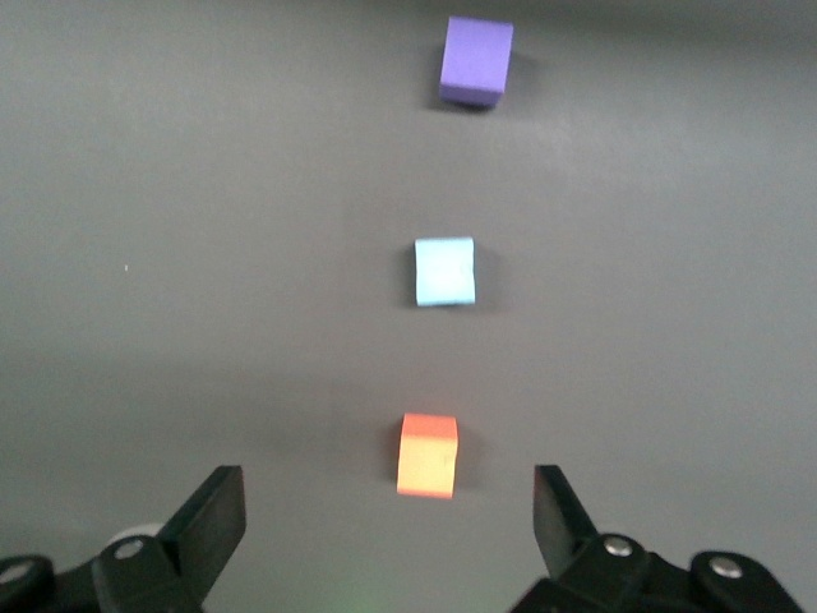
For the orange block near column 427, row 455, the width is 6 centimetres.
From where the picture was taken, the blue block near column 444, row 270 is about 50 centimetres away.
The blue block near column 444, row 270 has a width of 6 centimetres.
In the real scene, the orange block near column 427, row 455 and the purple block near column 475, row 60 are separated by 39 centimetres, point to point.
